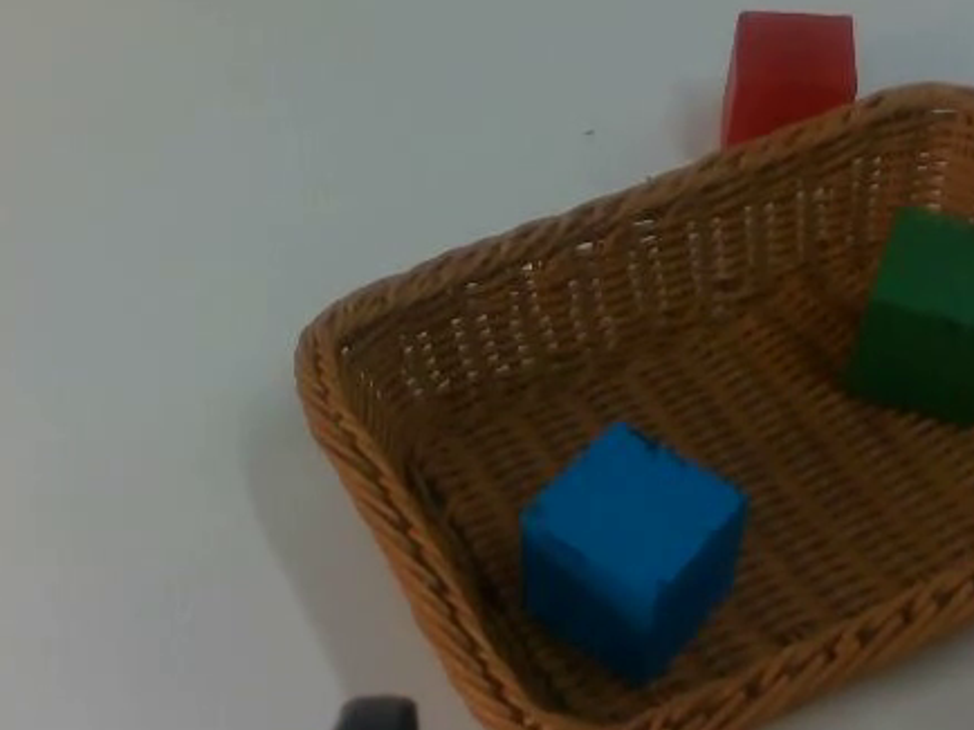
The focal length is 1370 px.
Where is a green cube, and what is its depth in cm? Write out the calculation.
Location: (936, 340)
Edges: (917, 409), (971, 224)
Apparent span = √((971 − 917)² + (409 − 224)²) = 193 px
Actual span ≈ 6.6 cm
Depth = focal length × actual span ÷ apparent span = 1370 × 6.6 ÷ 193 = 46.8 cm
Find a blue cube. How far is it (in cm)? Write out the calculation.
Location: (633, 533)
Edges: (567, 640), (686, 461)
Apparent span = √((686 − 567)² + (640 − 461)²) = 215 px
Actual span ≈ 6.7 cm
Depth = focal length × actual span ÷ apparent span = 1370 × 6.7 ÷ 215 = 42.7 cm
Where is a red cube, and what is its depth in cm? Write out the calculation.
Location: (793, 59)
Edges: (728, 78), (856, 78)
Apparent span = 856 − 728 = 128 px
Actual span ≈ 5.1 cm
Depth = focal length × actual span ÷ apparent span = 1370 × 5.1 ÷ 128 = 54.6 cm
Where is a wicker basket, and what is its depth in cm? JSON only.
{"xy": [687, 306], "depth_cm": 52.0}
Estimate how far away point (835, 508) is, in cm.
47.0
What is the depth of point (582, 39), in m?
0.669
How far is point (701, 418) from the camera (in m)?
0.497
